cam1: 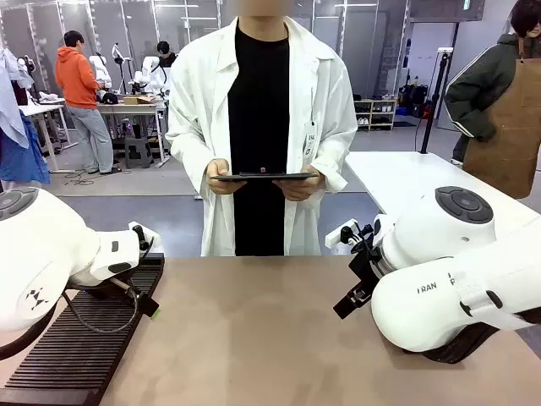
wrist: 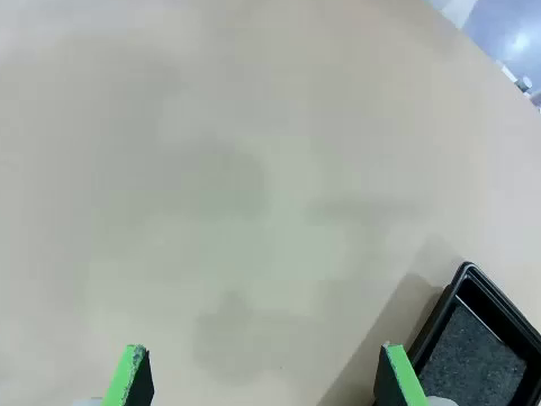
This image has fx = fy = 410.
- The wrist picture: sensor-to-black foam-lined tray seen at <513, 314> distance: 259 mm
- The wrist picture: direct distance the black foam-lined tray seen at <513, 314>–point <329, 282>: 146 mm
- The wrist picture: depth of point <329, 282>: 265 mm
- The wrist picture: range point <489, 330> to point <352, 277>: 121 mm
